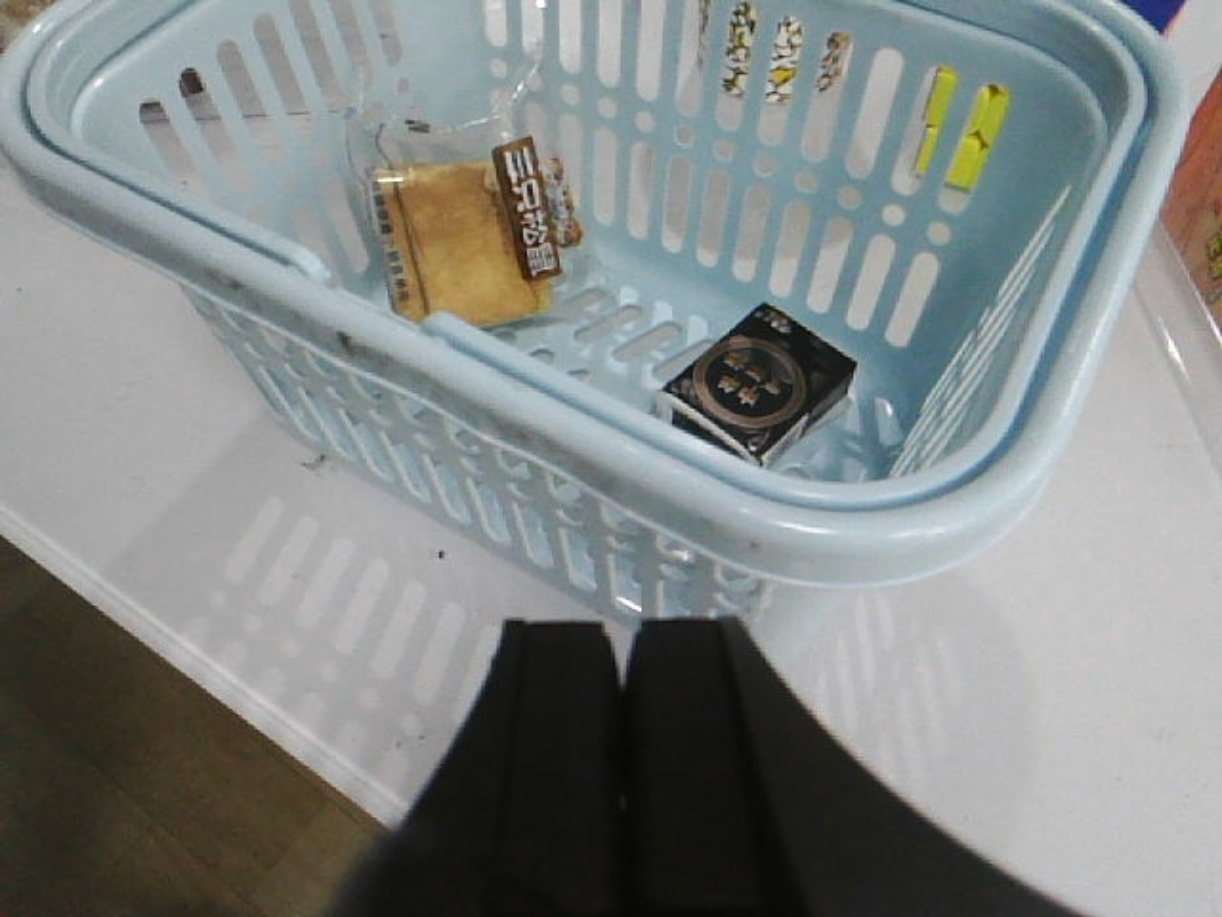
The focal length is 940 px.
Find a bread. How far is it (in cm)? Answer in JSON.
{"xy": [464, 226], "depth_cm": 41.1}
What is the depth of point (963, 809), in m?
0.341
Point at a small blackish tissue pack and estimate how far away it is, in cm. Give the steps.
Pixel: (760, 386)
Endpoints: (719, 340), (797, 432)
Apparent size = √((797 - 719)² + (432 - 340)²) = 121 px
Physical size ≈ 5.5 cm
Depth = focal length · physical size / apparent size = 940 · 5.5 / 121 = 42.7 cm
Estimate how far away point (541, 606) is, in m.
0.385
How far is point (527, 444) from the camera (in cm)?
22.0
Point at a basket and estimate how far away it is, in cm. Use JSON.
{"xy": [575, 411], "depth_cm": 21.3}
